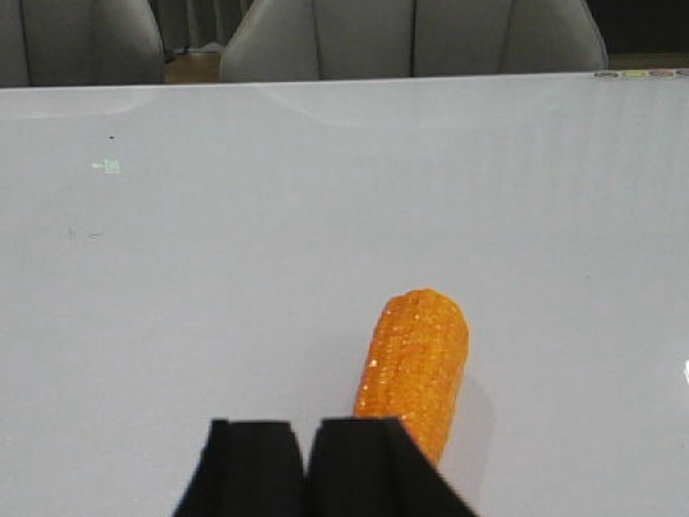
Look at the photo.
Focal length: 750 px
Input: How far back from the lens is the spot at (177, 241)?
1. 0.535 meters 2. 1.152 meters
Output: 1
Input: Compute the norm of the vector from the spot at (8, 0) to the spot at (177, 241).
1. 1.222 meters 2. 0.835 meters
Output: 2
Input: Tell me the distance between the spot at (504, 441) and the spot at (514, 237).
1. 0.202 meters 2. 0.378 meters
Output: 1
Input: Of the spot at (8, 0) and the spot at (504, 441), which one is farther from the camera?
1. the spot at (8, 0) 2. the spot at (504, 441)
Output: 1
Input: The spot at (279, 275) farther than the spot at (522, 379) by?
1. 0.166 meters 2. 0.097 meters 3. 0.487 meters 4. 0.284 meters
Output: 2
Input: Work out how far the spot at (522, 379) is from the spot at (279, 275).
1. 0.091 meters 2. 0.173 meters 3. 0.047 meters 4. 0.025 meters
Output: 2
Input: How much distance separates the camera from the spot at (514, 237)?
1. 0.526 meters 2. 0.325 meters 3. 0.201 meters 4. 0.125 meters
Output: 1
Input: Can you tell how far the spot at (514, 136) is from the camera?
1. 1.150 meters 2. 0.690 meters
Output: 2
